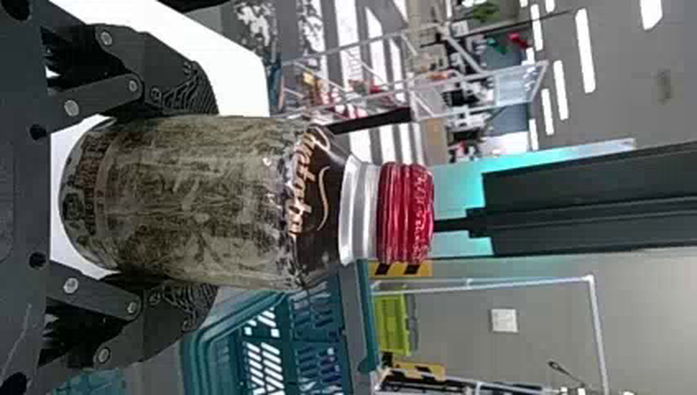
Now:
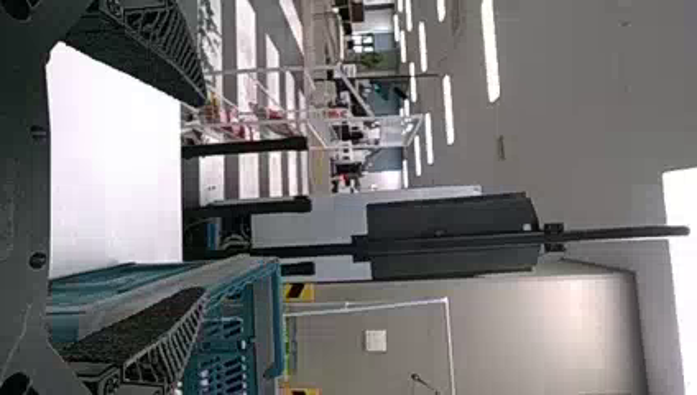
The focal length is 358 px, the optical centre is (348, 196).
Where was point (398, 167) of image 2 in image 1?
[524, 127]
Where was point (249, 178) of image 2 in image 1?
[361, 156]
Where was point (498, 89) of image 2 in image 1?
[660, 8]
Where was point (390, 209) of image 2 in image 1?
[511, 177]
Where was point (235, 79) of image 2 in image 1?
[338, 59]
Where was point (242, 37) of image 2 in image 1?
[342, 16]
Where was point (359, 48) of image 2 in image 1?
[469, 2]
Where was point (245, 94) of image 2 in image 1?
[348, 73]
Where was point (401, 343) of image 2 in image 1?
[536, 324]
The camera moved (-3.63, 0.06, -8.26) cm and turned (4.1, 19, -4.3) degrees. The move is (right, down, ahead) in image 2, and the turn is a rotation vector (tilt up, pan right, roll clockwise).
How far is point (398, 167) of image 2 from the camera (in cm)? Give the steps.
In image 1: (524, 127)
Lens distortion: small
Without the rotation = (524, 127) rotated by (-4.1, -19, 4.3) degrees = (395, 167)
Parallax in x = 395 − 398 = -3 px, too small to triangulate
Depth by eye ≈ 739.0 cm
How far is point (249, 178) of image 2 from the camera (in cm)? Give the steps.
In image 1: (361, 156)
Lens distortion: small
Without the rotation = (361, 156) rotated by (-4.1, -19, 4.3) degrees = (242, 177)
Parallax in x = 242 − 249 = -7 px, too small to triangulate
Depth by eye ≈ 352.6 cm
